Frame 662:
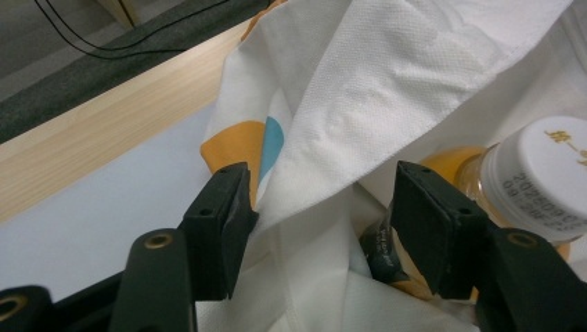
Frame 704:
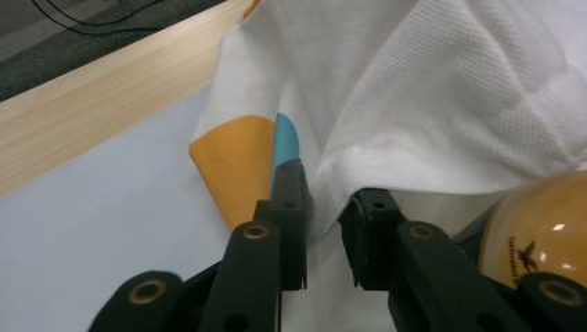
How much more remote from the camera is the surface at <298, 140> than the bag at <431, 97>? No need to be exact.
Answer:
Roughly 5 cm.
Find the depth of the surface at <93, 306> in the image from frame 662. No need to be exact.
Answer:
Roughly 6 cm.
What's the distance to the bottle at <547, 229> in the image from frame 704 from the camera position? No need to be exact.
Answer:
6 cm.
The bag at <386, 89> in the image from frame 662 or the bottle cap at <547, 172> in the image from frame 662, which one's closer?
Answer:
Looks like the bottle cap.
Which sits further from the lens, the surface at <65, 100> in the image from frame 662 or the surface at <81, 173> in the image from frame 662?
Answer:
I think the surface at <65, 100> in the image from frame 662.
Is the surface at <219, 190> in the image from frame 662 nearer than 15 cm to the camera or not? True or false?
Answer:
true
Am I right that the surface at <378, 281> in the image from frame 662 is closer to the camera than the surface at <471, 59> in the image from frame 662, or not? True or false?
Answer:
false
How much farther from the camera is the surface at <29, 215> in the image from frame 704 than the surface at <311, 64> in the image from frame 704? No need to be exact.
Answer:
Depth difference is 6 cm.
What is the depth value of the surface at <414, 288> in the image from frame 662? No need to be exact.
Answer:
About 14 cm from the camera.
